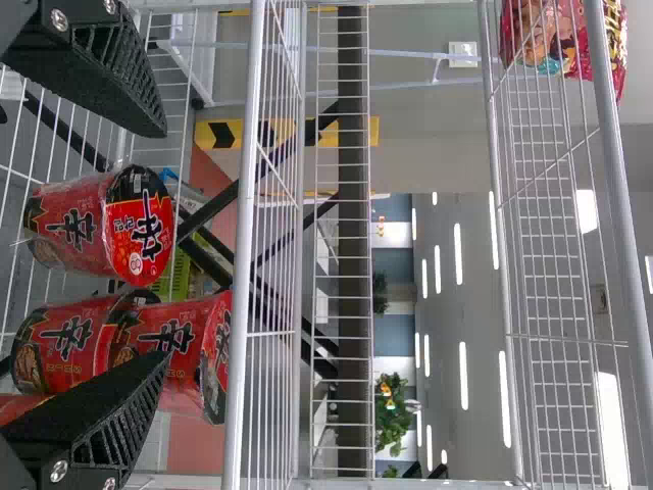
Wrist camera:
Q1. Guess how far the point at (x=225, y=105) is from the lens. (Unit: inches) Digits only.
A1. 68.7

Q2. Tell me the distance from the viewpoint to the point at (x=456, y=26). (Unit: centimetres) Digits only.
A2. 172.2

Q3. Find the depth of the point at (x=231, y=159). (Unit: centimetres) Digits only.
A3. 185.9

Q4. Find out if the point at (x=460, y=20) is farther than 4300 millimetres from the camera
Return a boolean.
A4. False

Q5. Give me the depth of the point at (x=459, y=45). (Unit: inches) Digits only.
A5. 66.8

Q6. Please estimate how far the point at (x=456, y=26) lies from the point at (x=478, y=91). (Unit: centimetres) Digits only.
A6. 32.7

